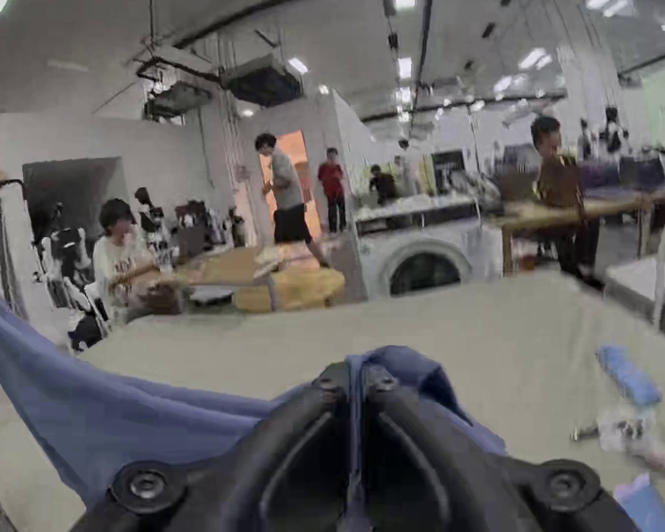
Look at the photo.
Of the spot at (259, 204) and the spot at (520, 391), which is a longer way from the camera? spot at (259, 204)
From the camera's point of view, is the spot at (275, 299) more than 2 m away? Nope
Give me the direct distance from the spot at (368, 308) to the spot at (520, 391). [m] A rough figure will do. 0.7
